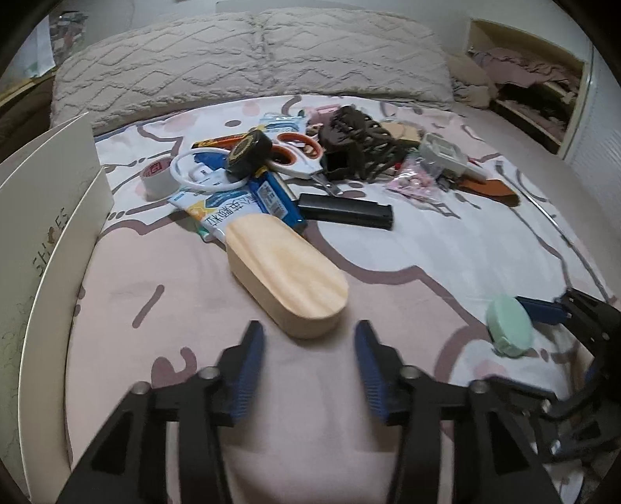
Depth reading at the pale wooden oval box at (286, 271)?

about 12.1 centimetres

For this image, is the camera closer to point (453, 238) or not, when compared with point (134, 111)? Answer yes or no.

yes

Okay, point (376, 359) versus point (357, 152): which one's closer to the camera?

point (376, 359)

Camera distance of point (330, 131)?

about 21.6 centimetres

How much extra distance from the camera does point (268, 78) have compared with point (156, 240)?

about 33.5 centimetres

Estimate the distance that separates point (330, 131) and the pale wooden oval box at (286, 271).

about 16.4 centimetres

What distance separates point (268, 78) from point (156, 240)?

about 55.4 centimetres

